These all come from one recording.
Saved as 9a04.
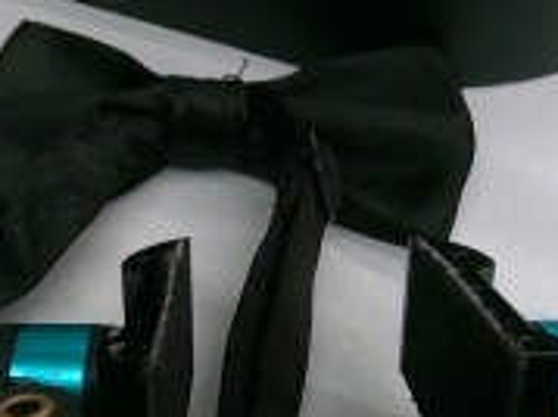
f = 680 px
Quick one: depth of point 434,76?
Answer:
about 0.146 meters
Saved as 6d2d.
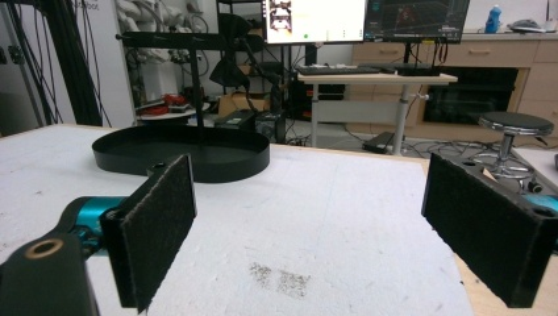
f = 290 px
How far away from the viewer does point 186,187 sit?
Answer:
about 0.095 meters
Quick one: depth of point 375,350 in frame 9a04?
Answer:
about 0.118 meters
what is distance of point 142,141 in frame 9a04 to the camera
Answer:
about 0.129 meters
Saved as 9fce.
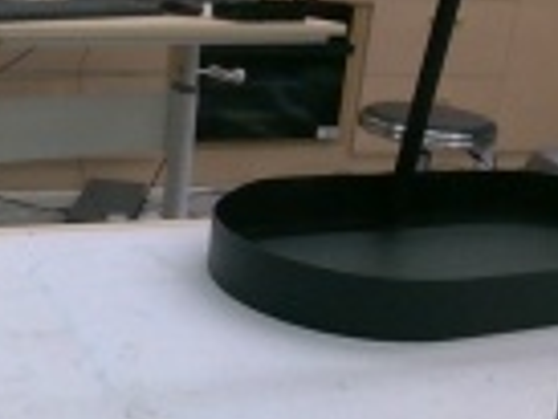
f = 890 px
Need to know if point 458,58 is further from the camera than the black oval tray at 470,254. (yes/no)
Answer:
yes
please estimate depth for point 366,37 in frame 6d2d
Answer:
about 1.760 meters
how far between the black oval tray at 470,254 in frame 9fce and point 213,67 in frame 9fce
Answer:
about 2.470 meters
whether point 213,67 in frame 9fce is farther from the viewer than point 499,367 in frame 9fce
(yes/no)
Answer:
yes
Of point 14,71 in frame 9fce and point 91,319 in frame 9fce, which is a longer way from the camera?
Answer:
point 14,71 in frame 9fce
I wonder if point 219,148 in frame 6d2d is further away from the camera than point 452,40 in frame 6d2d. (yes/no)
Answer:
no
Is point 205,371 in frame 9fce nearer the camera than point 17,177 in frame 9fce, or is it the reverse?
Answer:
point 205,371 in frame 9fce
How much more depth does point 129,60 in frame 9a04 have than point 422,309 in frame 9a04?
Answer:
about 0.046 meters
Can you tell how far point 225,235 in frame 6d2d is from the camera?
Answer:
about 0.289 meters
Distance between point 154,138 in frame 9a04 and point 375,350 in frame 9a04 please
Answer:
about 0.057 meters
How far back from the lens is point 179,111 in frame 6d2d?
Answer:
about 2.950 meters
